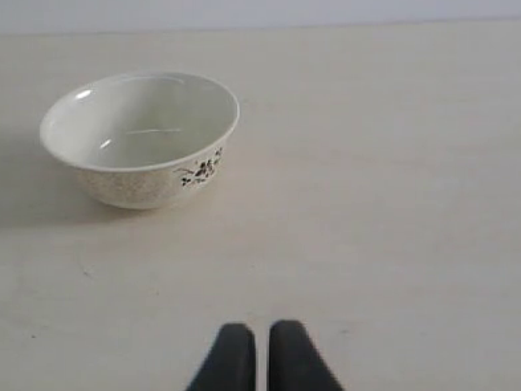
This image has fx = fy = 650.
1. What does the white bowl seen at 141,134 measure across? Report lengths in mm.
Looks like 111 millimetres.
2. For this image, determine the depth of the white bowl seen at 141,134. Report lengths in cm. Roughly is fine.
I'd say 47 centimetres.
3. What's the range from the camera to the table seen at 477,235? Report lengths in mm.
Looks like 401 millimetres.
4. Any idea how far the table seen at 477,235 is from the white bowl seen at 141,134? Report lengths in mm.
Around 241 millimetres.
